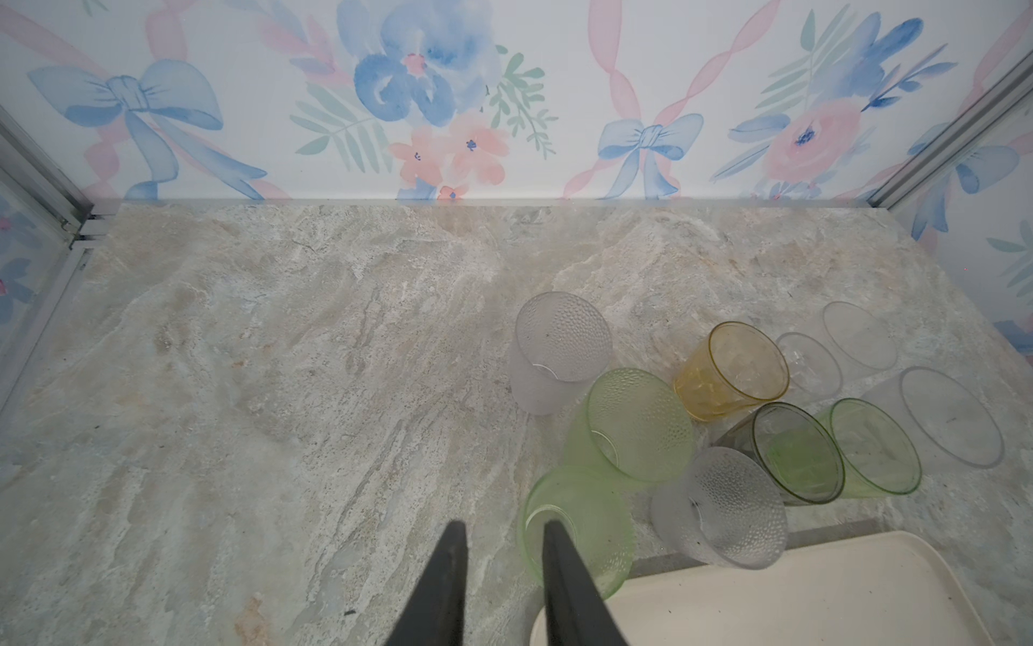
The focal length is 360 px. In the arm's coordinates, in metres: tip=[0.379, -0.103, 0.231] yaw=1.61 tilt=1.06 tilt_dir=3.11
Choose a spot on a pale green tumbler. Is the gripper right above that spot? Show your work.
Pale green tumbler: pixel (592, 537)
Spot straight below the gripper: (468, 574)
Offset right in the image ≈ 0.091 m
Offset up in the image ≈ 0.019 m
Image right, in the arm's axes = (cos(yaw), sin(yaw)) = (cos(1.61), sin(1.61)) = (-0.039, 0.999)
Image up, in the arm's axes = (-sin(yaw), cos(yaw)) = (-0.999, -0.039)
Move = offset right × image right + offset up × image up = 0.091 × (-0.039, 0.999) + 0.019 × (-0.999, -0.039) = (-0.023, 0.090) m
Target = tip + move = (0.379, -0.103) + (-0.023, 0.090) = (0.356, -0.013) m
Distance to move = √((-0.023)² + 0.090²) = 0.093 m
Lined up (within 0.02 m)? 0.093 ≥ 0.02, so no
